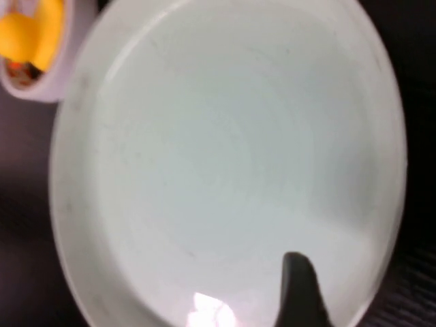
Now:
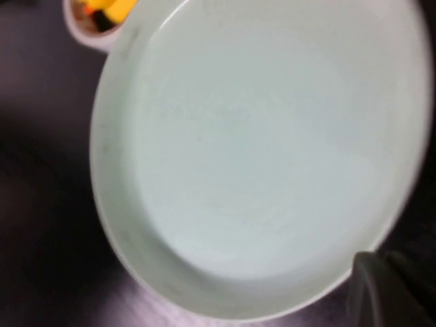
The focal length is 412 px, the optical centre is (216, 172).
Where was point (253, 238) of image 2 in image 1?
[205, 256]
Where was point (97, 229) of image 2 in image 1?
[58, 272]
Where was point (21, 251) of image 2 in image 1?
out of view
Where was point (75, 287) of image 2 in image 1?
out of view
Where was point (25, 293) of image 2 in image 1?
out of view
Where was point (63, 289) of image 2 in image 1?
out of view
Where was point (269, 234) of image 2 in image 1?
[219, 249]
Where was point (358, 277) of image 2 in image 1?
on the gripper
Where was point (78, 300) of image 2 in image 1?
out of view
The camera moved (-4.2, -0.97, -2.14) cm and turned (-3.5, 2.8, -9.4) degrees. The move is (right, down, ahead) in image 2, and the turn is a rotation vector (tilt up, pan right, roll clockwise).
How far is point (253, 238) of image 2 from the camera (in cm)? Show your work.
Same point in image 1: (205, 256)
Lens distortion: small
Without the rotation = (205, 256) rotated by (3.5, -2.8, 9.4) degrees = (174, 226)
Parallax in x = 174 − 253 = -79 px
Pixels from centre = 174 − 216 = -42 px
Depth = (focal length × move right − pixels from centre × move ahead) ÷ parallax = (412 × (-4.2) − (-42) × (-2.14)) ÷ (-79) = (-1730.4 − 89.88) ÷ (-79) = -1820.28 ÷ (-79) = 23.0 cm
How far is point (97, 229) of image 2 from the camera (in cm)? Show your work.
Same point in image 1: (58, 272)
Lens distortion: small
Without the rotation = (58, 272) rotated by (3.5, -2.8, 9.4) degrees = (24, 219)
Parallax in x = 24 − 97 = -73 px
Pixels from centre = 24 − 216 = -192 px
Depth = (focal length × move right − pixels from centre × move ahead) ÷ parallax = (412 × (-4.2) − (-192) × (-2.14)) ÷ (-73) = (-1730.4 − 410.88) ÷ (-73) = -2141.28 ÷ (-73) = 29.3 cm
